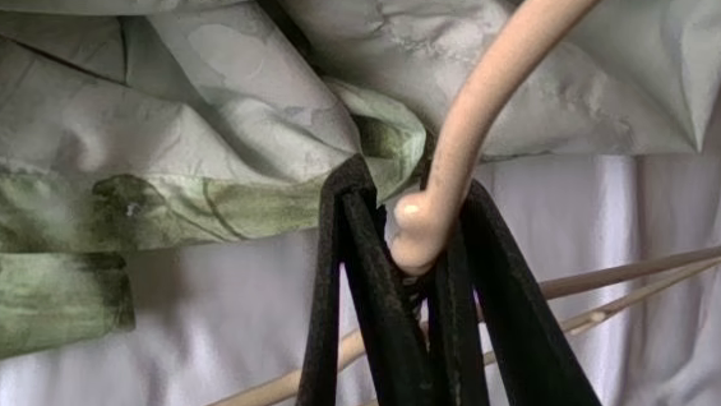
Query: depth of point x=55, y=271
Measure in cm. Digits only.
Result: 29.0
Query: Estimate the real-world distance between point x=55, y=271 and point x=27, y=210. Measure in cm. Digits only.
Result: 3.1
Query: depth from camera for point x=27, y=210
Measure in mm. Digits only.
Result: 268
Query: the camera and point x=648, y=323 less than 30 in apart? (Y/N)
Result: Y
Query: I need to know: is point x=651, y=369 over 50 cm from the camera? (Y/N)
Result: N
